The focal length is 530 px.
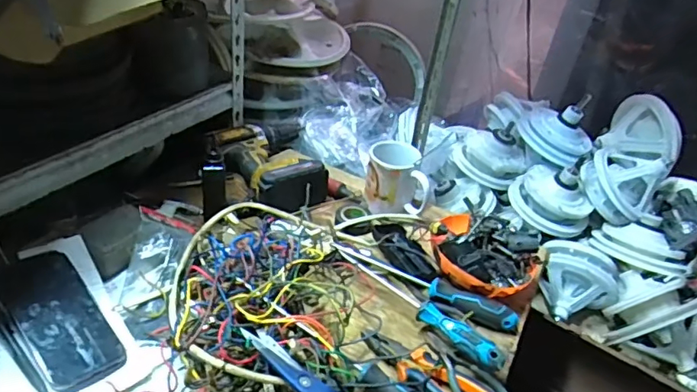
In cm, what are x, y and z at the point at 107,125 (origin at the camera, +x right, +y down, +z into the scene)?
(-37.5, -10.9, 80.1)

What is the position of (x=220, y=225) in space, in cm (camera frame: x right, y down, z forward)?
(-18.8, 4.3, 76.4)

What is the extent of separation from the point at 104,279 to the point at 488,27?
88.7 cm

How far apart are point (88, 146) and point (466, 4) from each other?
2.625ft

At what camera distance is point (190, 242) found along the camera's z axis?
2.265ft

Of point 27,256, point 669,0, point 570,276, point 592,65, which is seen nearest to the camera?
point 27,256

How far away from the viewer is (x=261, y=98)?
3.528ft

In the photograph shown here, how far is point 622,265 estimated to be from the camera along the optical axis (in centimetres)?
87.3

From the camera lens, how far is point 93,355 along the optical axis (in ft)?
1.759

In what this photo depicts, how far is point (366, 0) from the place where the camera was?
4.844ft

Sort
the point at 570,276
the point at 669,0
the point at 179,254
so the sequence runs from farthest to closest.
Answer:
the point at 669,0
the point at 570,276
the point at 179,254

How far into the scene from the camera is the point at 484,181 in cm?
103.9

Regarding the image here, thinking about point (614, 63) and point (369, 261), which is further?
point (614, 63)

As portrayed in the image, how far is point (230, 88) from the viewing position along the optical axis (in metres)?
0.973

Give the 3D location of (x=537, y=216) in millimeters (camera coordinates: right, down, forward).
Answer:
(328, 36, 933)

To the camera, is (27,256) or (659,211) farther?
(659,211)

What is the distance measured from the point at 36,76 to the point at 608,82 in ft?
3.636

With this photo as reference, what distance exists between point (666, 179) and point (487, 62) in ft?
1.394

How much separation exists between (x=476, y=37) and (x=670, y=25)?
39.3cm

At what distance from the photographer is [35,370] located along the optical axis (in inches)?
19.89

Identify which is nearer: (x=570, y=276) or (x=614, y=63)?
(x=570, y=276)

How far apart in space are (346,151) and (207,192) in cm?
31.1

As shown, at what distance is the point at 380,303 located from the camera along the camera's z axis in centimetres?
70.0
